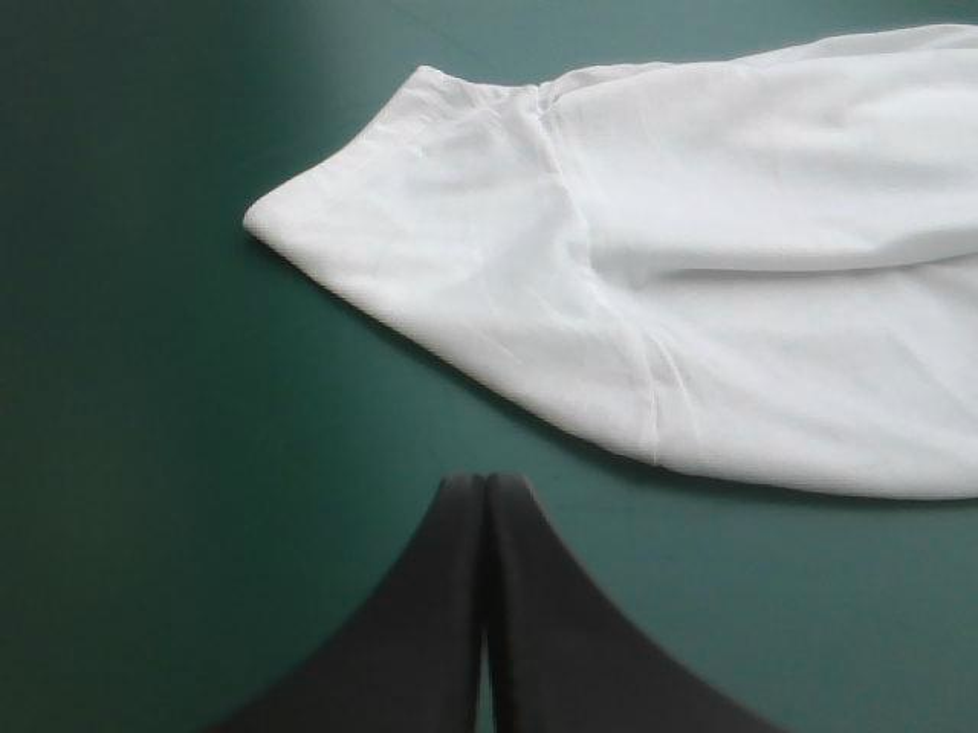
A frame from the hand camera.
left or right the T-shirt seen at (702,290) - Right.
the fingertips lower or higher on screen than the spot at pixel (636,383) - Lower.
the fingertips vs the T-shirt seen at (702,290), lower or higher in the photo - Lower.
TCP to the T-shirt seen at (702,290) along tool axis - 7 in.
